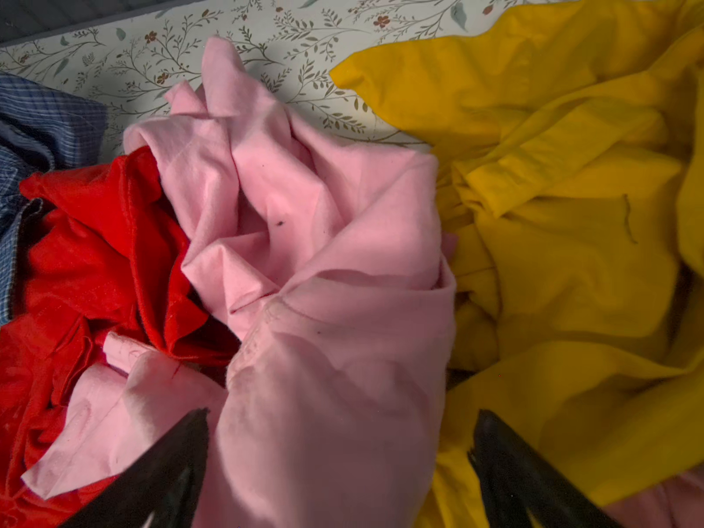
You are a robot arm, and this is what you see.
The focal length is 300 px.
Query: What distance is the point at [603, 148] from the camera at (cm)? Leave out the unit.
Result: 15.1
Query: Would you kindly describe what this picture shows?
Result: A gripper reaches toward a pile of crumpled pink, yellow, red and blue fabric items lying on a surface with a floral pattern.
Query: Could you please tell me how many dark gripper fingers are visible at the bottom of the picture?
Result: There are two dark gripper fingers visible.
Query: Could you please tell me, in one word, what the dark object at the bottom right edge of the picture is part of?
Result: Gripper
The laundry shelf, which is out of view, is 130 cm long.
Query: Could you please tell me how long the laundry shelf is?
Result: The laundry shelf is 130 cm long.
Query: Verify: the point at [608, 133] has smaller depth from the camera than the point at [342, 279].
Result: Nope
